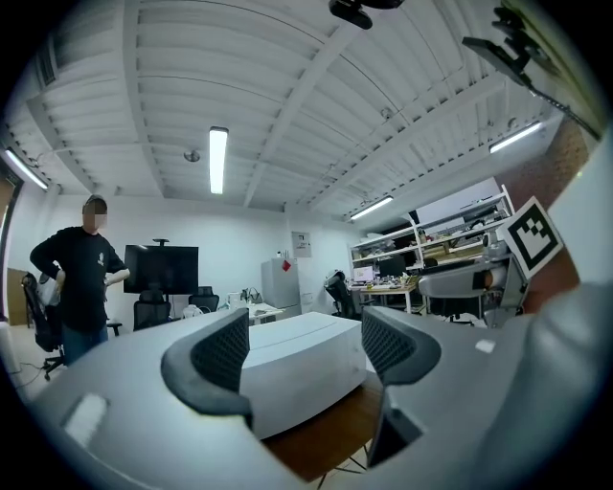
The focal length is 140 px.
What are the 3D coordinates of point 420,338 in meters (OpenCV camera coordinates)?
(0.046, 0.040, 0.043)

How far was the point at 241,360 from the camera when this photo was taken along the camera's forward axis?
0.221 ft

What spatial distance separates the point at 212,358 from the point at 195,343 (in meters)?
0.014

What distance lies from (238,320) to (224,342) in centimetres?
1.5

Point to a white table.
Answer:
[297,335]

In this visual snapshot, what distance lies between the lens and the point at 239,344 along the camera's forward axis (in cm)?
6.9

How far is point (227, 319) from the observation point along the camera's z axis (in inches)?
2.58

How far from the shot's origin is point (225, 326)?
0.195ft

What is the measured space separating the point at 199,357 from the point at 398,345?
0.085m

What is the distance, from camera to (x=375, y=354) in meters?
0.066

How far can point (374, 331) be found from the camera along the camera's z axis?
71 mm

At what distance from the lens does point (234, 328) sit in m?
0.066

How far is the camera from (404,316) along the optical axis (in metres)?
0.062

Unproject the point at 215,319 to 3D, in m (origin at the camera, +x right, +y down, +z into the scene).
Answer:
(-0.047, 0.041, 0.062)
